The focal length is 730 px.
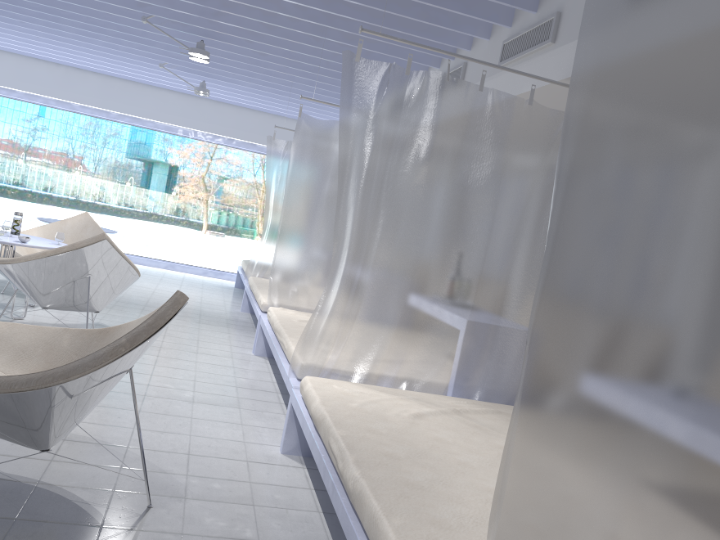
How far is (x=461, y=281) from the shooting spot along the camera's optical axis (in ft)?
11.5

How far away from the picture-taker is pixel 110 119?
10.1 metres

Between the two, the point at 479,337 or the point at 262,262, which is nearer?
the point at 479,337

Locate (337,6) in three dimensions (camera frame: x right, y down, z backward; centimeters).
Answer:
(-15, -175, -483)

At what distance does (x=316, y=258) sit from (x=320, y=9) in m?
1.79

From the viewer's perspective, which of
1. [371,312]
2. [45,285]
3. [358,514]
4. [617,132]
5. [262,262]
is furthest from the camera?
[262,262]

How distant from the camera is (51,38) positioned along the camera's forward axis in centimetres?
804

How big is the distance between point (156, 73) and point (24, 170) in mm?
3767

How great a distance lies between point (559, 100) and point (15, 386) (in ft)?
10.2

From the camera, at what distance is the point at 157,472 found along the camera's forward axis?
2838 millimetres

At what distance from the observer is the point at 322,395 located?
291cm

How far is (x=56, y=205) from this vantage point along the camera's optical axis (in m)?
11.5

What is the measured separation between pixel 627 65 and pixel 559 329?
443 mm

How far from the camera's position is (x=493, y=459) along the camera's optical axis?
8.08 feet

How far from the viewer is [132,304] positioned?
672cm

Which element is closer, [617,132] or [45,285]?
[617,132]

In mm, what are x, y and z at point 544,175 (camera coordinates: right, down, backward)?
(913, -468, -3575)

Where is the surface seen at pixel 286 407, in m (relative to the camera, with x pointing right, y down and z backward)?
(-0.42, 0.79, -4.19)

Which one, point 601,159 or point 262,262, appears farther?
point 262,262

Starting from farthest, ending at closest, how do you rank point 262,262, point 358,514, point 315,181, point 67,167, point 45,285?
point 67,167, point 262,262, point 315,181, point 45,285, point 358,514

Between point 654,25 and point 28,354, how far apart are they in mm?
2419

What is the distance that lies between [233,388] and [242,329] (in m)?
2.22

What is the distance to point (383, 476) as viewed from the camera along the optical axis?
2.07 m
